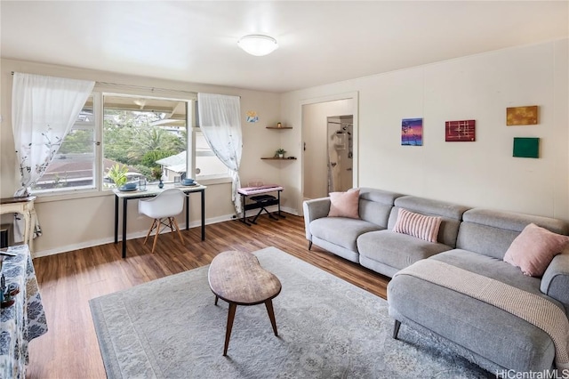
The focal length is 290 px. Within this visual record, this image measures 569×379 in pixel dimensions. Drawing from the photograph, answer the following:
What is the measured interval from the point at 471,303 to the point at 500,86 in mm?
2438

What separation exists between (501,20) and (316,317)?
2.81 meters

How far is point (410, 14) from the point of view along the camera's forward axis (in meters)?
2.23

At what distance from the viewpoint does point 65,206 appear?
3.92m

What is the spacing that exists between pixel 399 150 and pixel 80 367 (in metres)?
3.96

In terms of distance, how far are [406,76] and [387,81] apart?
0.28m

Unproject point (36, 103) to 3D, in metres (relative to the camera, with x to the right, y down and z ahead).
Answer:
(-3.00, -1.04, 3.56)

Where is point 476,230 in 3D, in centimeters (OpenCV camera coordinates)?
(187, 40, 286)

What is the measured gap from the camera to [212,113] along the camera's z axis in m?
5.03

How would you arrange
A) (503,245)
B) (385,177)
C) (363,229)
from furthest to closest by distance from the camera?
1. (385,177)
2. (363,229)
3. (503,245)

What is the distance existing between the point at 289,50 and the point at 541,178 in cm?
281

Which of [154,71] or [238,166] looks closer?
[154,71]

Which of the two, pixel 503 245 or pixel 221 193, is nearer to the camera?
pixel 503 245

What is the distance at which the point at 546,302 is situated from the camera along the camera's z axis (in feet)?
5.94

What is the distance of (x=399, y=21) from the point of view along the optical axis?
2.36 metres

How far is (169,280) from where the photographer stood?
3066 mm

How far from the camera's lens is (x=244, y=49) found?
107 inches

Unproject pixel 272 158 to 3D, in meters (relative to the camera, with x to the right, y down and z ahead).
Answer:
(-0.24, -0.61, 5.88)

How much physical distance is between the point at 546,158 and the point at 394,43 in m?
1.84

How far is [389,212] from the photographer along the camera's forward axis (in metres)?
3.65

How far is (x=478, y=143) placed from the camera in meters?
3.27

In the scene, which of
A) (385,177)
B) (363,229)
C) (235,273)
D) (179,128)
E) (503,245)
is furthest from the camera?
(179,128)

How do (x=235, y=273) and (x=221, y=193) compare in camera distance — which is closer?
(x=235, y=273)
